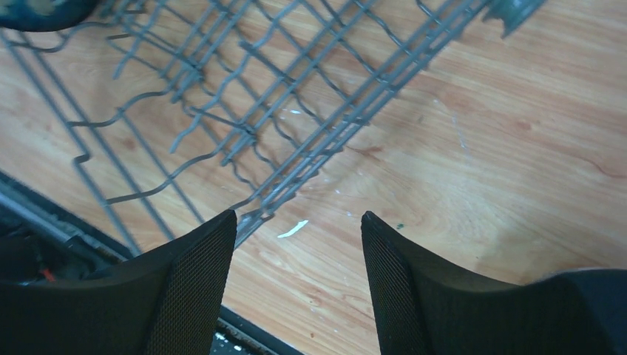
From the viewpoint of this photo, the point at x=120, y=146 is 35.3 centimetres away.
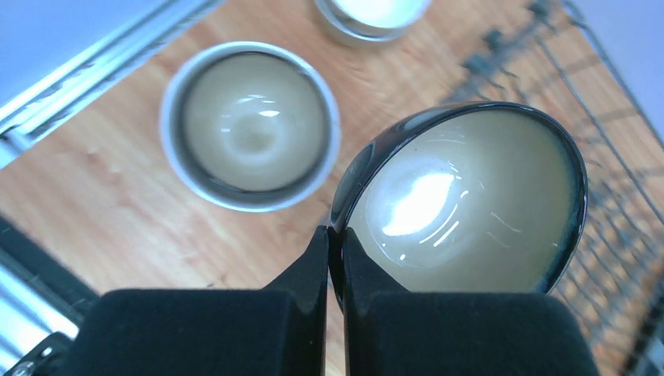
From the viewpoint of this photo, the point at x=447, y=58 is 45.1 centimetres away.
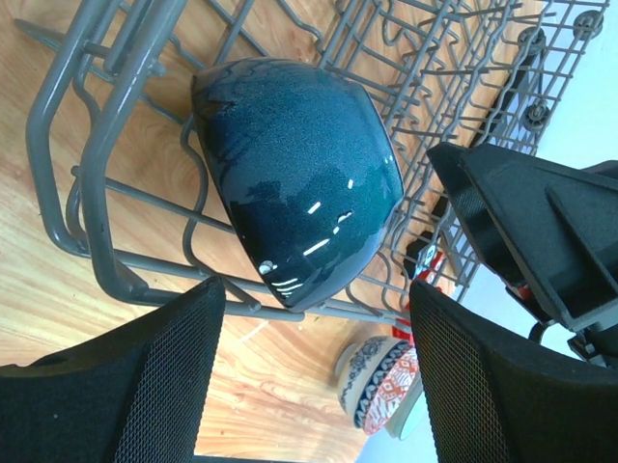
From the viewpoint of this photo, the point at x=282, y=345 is 39.0 centimetres away.
